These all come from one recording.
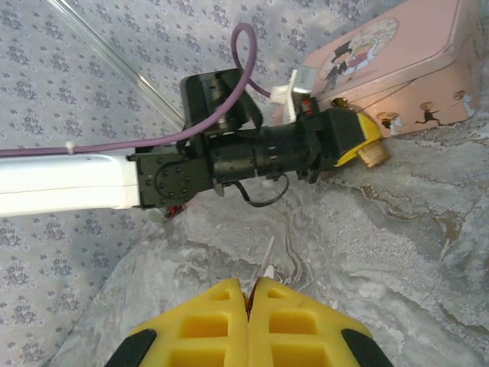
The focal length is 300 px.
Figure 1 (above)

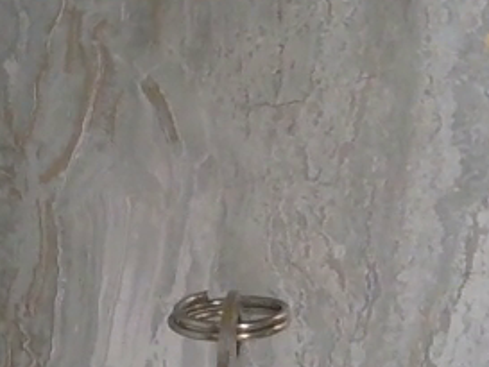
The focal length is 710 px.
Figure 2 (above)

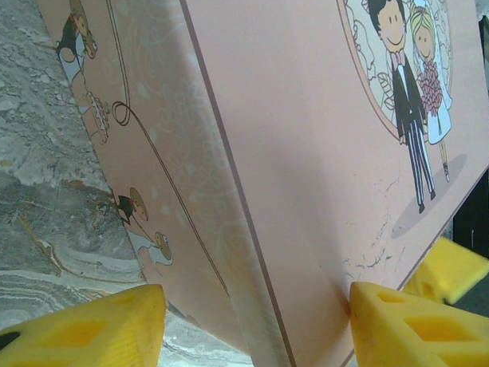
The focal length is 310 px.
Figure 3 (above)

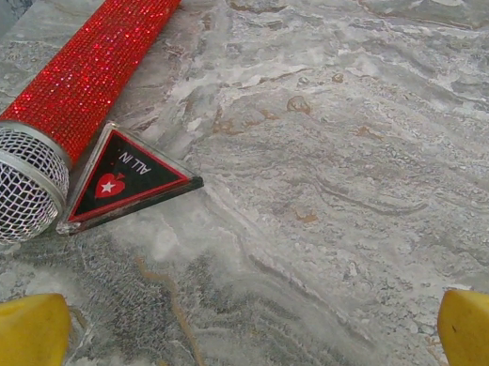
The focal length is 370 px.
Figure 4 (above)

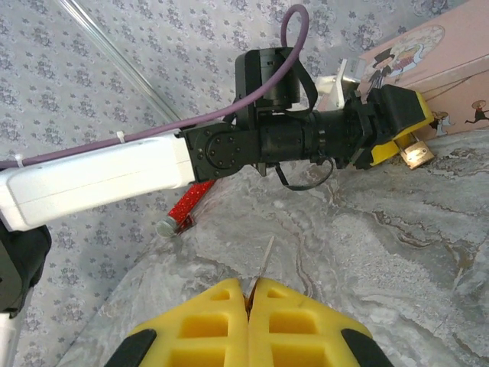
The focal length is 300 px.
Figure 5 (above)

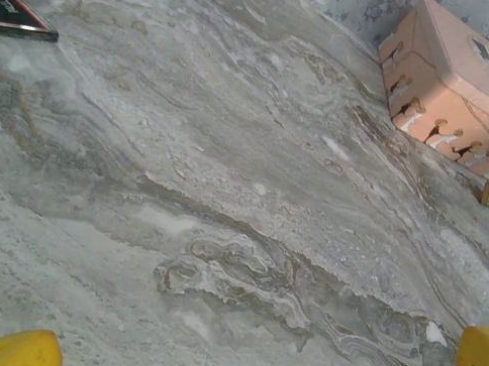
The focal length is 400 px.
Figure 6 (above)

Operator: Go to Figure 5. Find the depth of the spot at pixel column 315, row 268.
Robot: 0.358m.
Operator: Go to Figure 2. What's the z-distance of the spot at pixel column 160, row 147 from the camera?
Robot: 0.248m.
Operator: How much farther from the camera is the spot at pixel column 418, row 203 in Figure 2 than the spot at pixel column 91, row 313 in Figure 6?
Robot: 0.050m.
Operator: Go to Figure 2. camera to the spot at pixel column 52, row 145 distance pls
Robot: 0.250m.
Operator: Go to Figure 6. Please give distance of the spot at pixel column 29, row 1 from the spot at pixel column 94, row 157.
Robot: 0.135m.
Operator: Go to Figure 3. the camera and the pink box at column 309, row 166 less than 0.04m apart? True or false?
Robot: False.
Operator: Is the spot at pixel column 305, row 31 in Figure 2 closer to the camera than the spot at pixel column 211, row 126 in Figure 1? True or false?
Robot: True.
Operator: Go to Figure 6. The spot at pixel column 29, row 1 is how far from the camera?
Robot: 0.287m.
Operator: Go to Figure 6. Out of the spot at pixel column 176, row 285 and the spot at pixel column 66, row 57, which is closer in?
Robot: The spot at pixel column 176, row 285.
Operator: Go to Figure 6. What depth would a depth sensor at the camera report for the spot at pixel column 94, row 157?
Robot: 0.243m.
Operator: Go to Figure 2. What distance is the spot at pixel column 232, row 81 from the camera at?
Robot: 0.246m.
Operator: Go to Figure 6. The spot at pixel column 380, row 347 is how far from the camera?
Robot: 0.268m.
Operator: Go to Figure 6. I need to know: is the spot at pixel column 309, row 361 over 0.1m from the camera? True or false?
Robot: True.
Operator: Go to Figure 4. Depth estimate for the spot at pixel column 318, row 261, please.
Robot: 0.158m.
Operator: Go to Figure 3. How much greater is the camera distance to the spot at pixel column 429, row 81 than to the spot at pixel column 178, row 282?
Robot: 0.039m.
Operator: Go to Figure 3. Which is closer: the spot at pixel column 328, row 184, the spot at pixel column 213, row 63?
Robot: The spot at pixel column 213, row 63.
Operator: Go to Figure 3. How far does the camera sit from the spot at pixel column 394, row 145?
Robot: 0.119m.
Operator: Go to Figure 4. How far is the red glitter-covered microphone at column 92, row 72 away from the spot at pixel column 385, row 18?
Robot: 0.201m.
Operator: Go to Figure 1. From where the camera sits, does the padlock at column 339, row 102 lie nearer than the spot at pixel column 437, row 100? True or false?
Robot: False.
